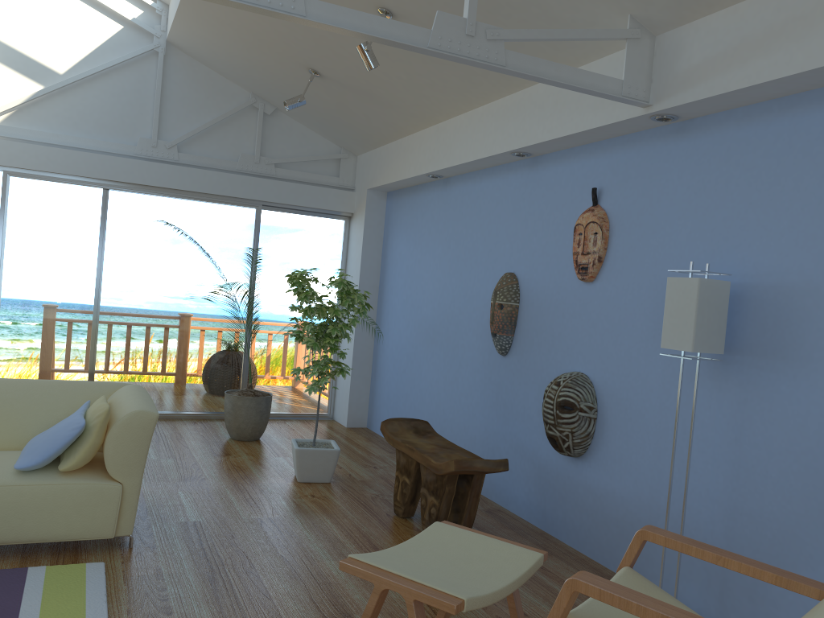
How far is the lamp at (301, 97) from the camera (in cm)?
536.1
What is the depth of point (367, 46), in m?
4.034
